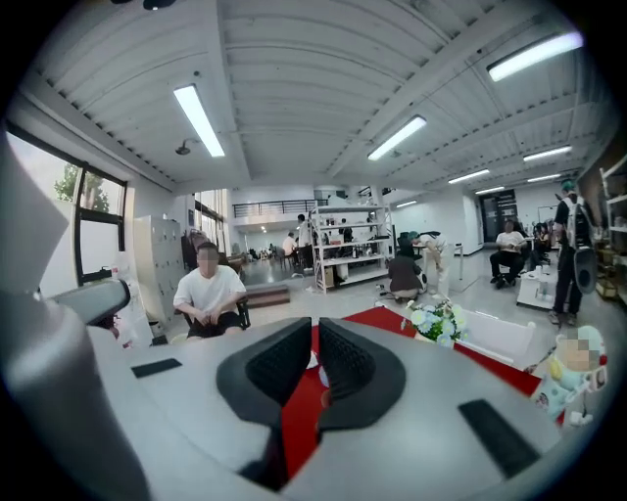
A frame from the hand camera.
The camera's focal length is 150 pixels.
Q1. Tell me the distance between the camera and pixel (278,141). Answer in m.
A1. Around 2.11 m.

Q2. What's the 3D distance pixel (417,240) to the flowers at (435,322)? Answer in m.
A2. Around 2.39 m.

Q3. Is the flowers at (435,322) less than 0.7 m away from where the picture was taken? Answer yes or no.
A3. Yes.

Q4. Distance from pixel (195,334) to pixel (278,141)? Answer in m.
A4. Around 2.77 m.

